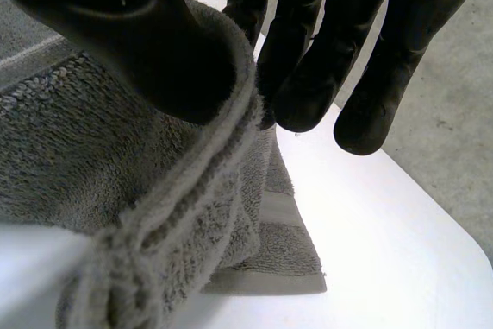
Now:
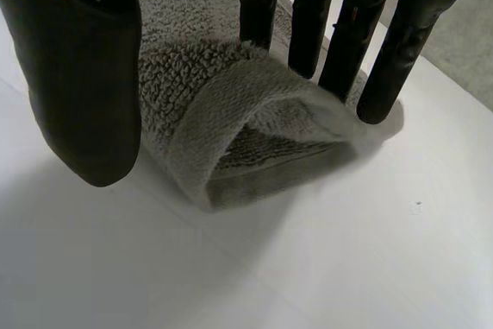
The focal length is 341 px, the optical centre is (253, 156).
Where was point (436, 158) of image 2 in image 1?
[400, 292]
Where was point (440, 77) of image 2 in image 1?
[426, 202]
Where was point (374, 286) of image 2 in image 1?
out of view
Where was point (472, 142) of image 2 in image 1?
[442, 273]
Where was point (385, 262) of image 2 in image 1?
out of view
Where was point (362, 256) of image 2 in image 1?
out of view
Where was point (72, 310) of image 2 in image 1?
out of view
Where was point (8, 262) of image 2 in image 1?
out of view
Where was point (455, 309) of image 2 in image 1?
out of view
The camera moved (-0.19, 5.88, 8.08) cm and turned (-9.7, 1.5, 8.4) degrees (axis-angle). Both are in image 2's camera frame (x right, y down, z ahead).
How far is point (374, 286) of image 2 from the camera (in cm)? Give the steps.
In image 1: out of view, so can't triangulate
Estimated depth ~ 17.0 cm
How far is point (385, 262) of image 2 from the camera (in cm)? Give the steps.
In image 1: out of view, so can't triangulate
Estimated depth ~ 18.5 cm
